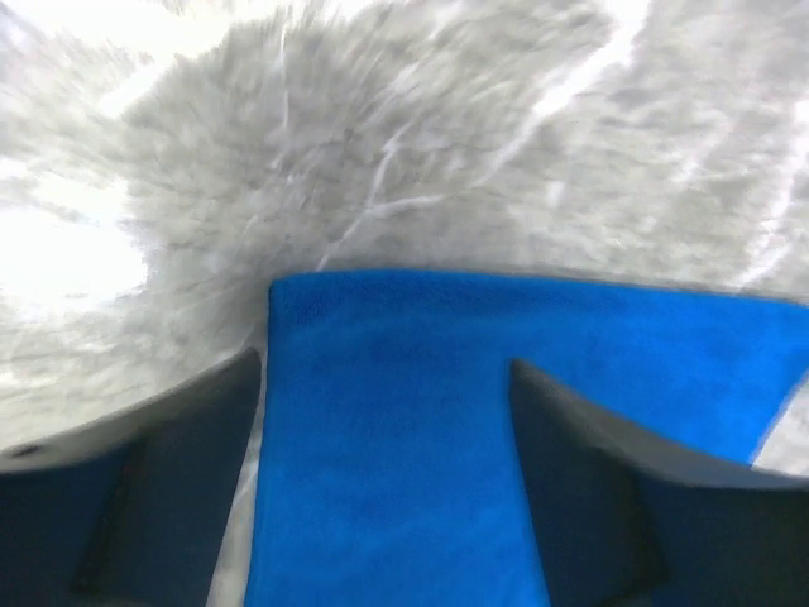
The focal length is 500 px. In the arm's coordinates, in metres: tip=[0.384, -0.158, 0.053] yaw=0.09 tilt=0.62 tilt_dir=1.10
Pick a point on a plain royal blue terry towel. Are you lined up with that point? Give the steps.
Plain royal blue terry towel: at (392, 505)
Spot straight below the gripper: (348, 315)
Offset right in the image ≈ 0.018 m
Offset up in the image ≈ -0.097 m
Image right, in the arm's axes = (cos(yaw), sin(yaw)) = (cos(0.09), sin(0.09)) = (0.996, 0.090)
Image up, in the arm's axes = (-sin(yaw), cos(yaw)) = (-0.090, 0.996)
Move = offset right · image right + offset up · image up = 0.018 · (0.996, 0.090) + (-0.097) · (-0.090, 0.996) = (0.027, -0.095) m
Target = tip + move = (0.384, -0.158) + (0.027, -0.095) = (0.411, -0.253) m
Distance to move = √(0.027² + (-0.095)²) = 0.099 m
Lined up (within 0.02 m)? 0.099 ≥ 0.02, so no
